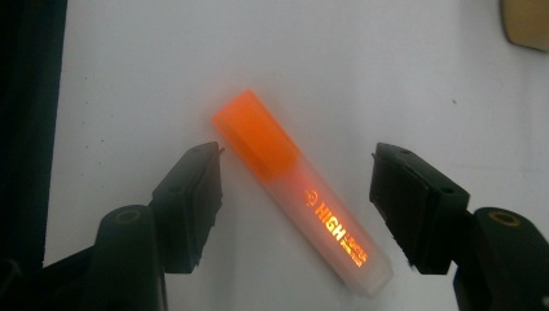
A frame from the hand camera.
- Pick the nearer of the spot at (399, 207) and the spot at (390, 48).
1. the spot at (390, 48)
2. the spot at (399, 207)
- 2
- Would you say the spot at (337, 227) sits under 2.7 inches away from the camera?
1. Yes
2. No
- 2
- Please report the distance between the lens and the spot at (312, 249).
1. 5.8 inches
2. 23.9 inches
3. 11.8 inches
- 1
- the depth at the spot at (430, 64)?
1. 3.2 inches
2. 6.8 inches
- 2
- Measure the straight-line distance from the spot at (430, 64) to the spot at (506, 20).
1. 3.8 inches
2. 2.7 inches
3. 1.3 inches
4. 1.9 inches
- 2
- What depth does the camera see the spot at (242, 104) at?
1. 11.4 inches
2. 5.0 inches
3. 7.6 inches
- 2
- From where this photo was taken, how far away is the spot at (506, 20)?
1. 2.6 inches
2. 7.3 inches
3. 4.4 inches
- 2
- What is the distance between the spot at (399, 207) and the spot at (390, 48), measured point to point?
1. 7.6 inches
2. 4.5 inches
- 2
